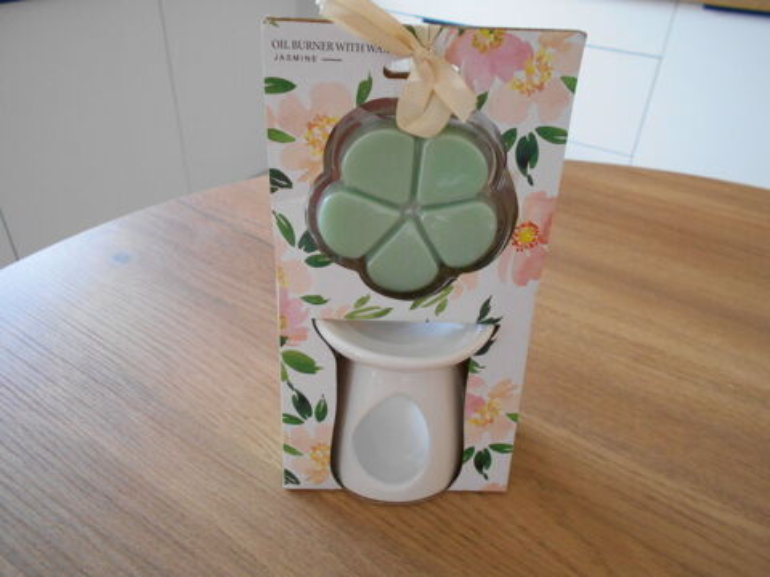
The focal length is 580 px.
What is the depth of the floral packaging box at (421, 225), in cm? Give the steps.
Endpoints: (451, 26), (451, 489)
Real size ≈ 20.8 cm
Apparent size = 489 - 26 = 463 px
Depth = focal length · real size / apparent size = 580 · 20.8 / 463 = 26.1 cm
